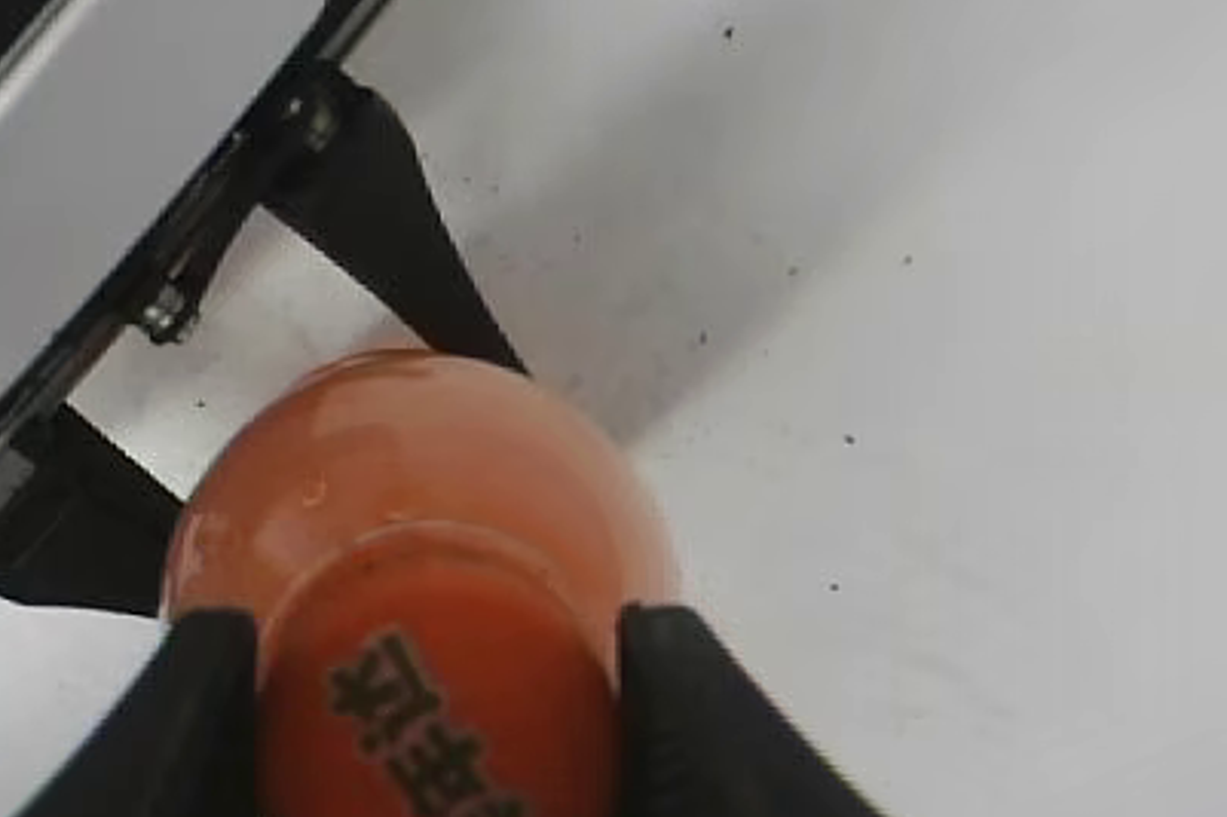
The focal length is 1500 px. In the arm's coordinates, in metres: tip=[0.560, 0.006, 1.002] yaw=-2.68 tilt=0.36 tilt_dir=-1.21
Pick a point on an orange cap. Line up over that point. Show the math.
Orange cap: at (445, 775)
Going straight down, the gripper lands at: (442, 730)
Offset right in the image ≈ 0.000 m
Offset up in the image ≈ -0.001 m
Image right, in the arm's axes = (cos(yaw), sin(yaw)) = (cos(-2.68), sin(-2.68)) = (-0.895, -0.445)
Image up, in the arm's axes = (-sin(yaw), cos(yaw)) = (0.445, -0.895)
Move = offset right × image right + offset up × image up = 0.000 × (-0.895, -0.445) + (-0.001) × (0.445, -0.895) = (0.000, 0.001) m
Goal = tip + move = (0.560, 0.006) + (0.000, 0.001) = (0.560, 0.007) m
Distance to move = √(0.000² + 0.001²) = 0.001 m
Lined up before the move (within 0.02 m)? 0.001 < 0.02, so yes
